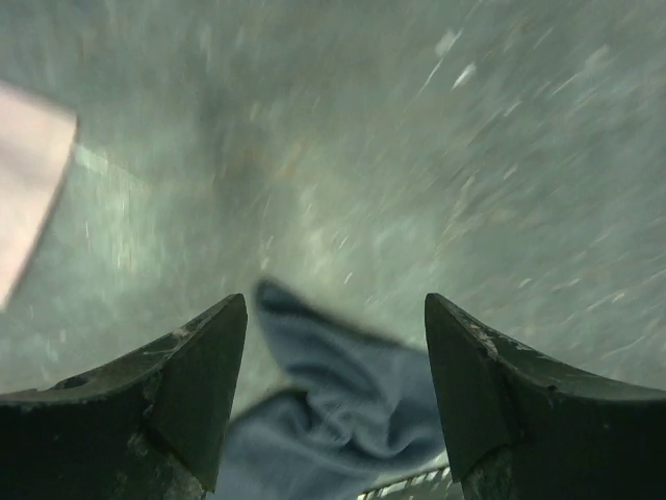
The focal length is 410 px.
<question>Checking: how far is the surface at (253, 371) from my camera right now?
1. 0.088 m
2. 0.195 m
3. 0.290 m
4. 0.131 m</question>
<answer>3</answer>
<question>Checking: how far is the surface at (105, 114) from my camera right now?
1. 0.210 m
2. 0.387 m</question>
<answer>1</answer>
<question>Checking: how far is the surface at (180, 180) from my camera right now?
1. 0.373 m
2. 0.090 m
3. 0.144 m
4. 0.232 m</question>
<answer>4</answer>
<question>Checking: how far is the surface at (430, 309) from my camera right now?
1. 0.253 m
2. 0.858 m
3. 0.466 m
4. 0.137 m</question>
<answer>4</answer>
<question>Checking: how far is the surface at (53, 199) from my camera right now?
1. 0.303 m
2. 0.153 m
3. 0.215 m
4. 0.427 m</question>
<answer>3</answer>
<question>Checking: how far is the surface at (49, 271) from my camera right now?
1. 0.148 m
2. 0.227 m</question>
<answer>2</answer>
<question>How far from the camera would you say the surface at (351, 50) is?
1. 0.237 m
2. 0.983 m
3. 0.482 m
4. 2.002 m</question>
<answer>1</answer>
